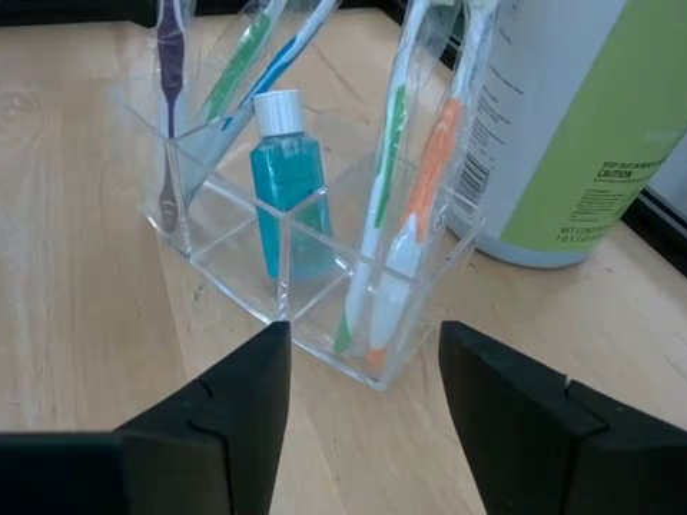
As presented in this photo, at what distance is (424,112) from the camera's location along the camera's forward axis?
0.40 meters

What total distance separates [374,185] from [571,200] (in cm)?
11.2

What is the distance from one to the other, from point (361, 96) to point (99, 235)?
0.25 m

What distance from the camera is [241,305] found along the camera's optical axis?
0.786 ft

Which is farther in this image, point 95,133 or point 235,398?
point 95,133

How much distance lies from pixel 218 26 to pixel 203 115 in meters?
0.29

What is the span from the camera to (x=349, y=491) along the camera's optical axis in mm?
186

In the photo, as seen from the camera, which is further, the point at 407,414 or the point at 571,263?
the point at 571,263

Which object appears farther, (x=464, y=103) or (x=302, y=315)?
(x=302, y=315)

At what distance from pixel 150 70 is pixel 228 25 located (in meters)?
0.12

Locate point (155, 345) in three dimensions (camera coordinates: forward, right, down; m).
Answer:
(0.218, -0.090, 0.042)

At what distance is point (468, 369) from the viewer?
90mm

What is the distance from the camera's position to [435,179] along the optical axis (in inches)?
7.69

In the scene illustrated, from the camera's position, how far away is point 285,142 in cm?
21.9

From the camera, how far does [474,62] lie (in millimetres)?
190

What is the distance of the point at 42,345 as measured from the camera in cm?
20.9

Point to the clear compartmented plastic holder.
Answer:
[288, 228]

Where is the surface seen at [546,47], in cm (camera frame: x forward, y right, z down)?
(20.4, 8.7, -9.0)
